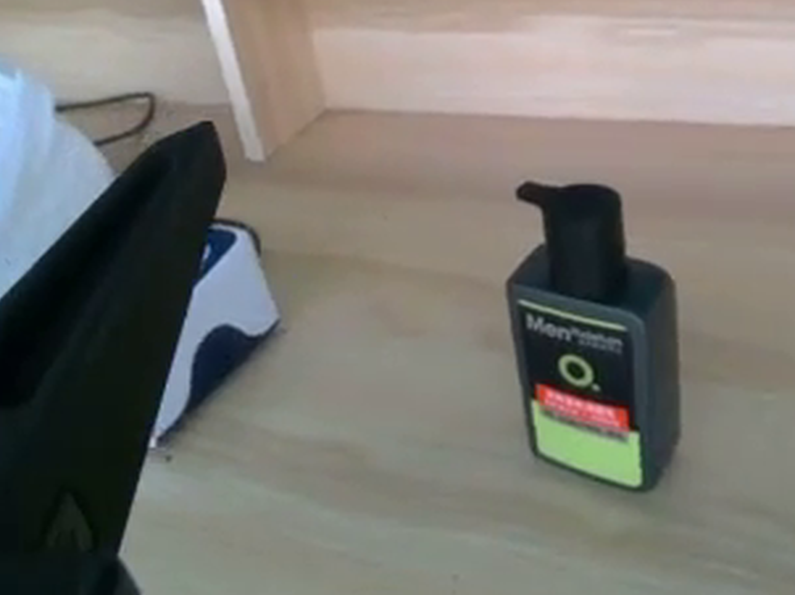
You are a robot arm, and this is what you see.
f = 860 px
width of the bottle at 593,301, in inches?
Approx. 2.7 in.
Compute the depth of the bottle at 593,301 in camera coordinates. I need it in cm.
Approx. 34.2 cm.
